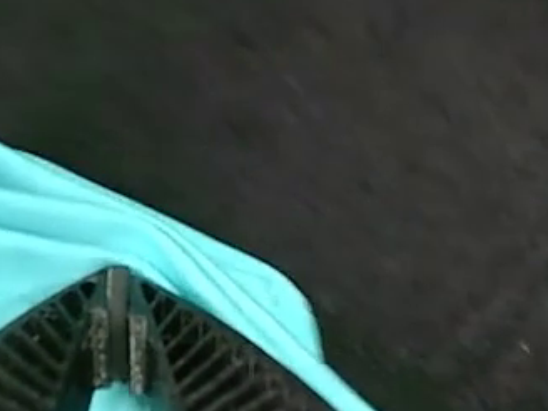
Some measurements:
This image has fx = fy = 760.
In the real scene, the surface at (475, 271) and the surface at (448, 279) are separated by 0.005 m, point to point.
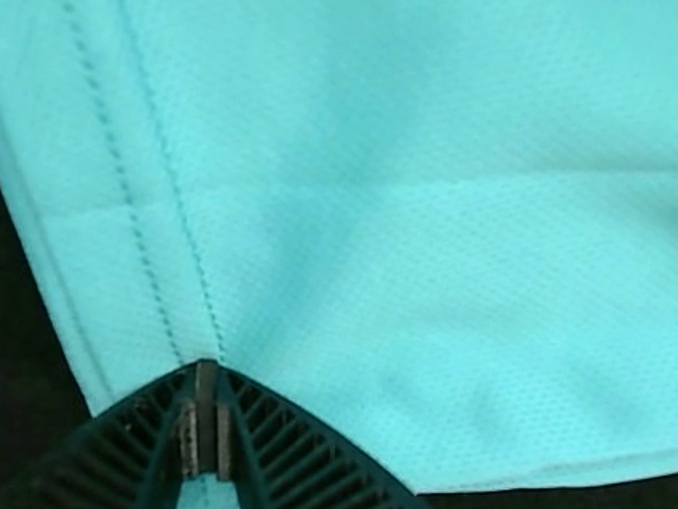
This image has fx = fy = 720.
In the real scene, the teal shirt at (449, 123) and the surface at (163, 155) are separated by 0.050 m, point to point.
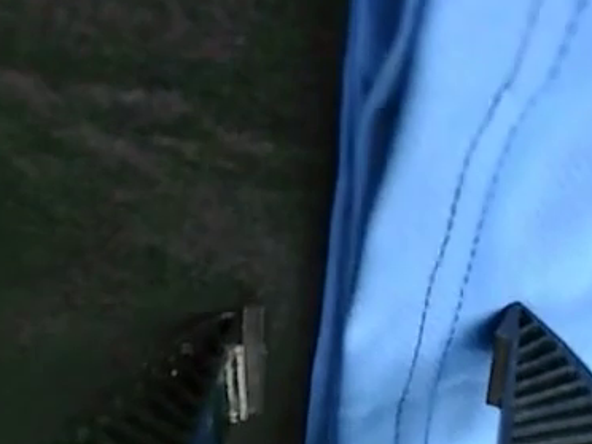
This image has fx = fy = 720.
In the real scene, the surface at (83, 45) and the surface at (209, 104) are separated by 0.020 m, point to point.
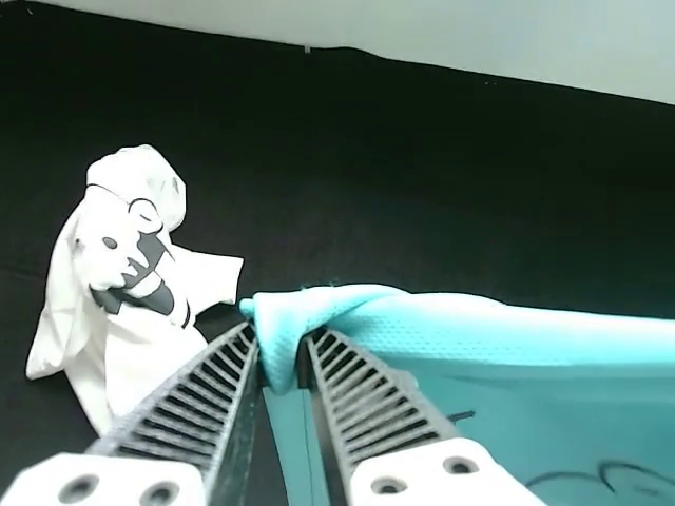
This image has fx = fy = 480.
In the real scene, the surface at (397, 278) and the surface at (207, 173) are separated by 0.204 m, point to point.
